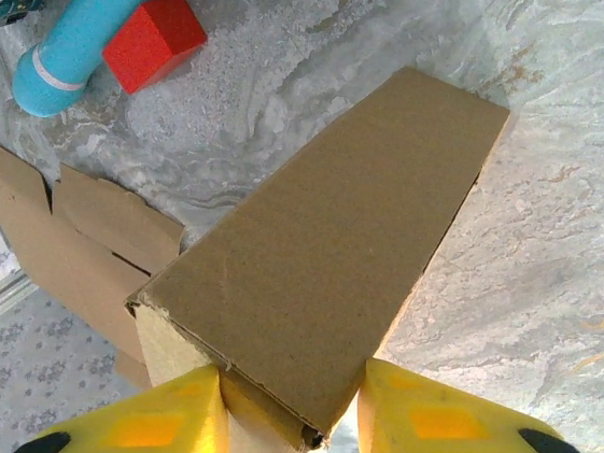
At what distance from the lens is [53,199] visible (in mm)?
488

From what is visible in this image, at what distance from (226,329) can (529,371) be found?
23.9cm

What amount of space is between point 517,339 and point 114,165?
1.152ft

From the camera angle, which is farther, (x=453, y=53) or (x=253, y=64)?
(x=253, y=64)

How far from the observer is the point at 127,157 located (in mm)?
363

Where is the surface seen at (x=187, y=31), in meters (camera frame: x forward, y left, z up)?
(0.232, 0.064, 0.109)

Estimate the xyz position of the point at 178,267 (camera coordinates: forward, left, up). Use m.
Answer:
(0.098, 0.029, -0.010)

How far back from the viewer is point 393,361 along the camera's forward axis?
0.33 meters

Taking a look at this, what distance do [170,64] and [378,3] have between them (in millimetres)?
126

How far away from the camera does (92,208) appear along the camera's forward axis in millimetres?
426

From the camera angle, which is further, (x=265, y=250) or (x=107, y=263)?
(x=107, y=263)

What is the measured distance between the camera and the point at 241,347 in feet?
0.29

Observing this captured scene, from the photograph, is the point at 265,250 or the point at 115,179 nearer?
the point at 265,250

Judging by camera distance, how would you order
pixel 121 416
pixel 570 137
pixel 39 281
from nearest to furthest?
pixel 121 416 < pixel 570 137 < pixel 39 281

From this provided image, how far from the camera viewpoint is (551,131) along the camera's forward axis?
17.6 cm

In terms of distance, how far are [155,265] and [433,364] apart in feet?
0.93

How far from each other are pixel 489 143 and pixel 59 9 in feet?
1.01

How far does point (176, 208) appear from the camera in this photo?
36.9cm

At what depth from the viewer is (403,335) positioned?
0.30 meters

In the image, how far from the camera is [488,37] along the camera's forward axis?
0.551 ft

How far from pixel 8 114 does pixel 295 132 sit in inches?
14.85

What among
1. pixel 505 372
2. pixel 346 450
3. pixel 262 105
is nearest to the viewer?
pixel 262 105

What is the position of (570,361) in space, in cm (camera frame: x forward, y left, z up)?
(23.9, -15.1, -7.6)
